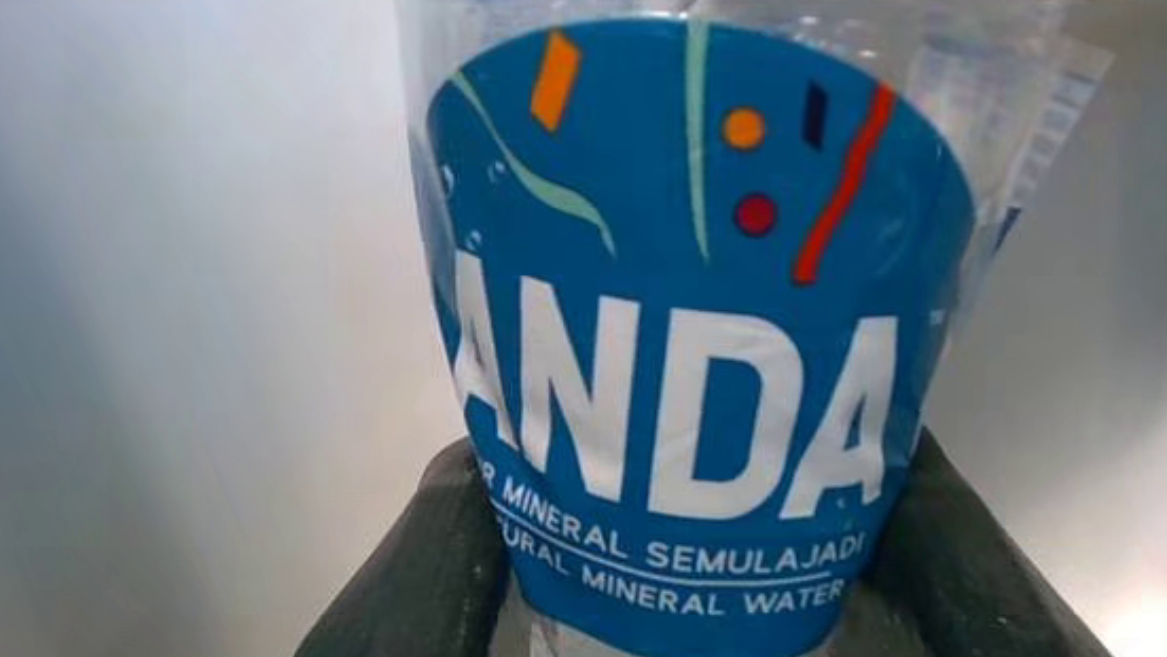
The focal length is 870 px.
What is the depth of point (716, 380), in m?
0.060
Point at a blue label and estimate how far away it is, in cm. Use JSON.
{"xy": [591, 145], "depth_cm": 5.7}
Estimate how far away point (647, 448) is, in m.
0.063
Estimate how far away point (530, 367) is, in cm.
6.4
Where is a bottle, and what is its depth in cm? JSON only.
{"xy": [699, 282], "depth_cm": 5.8}
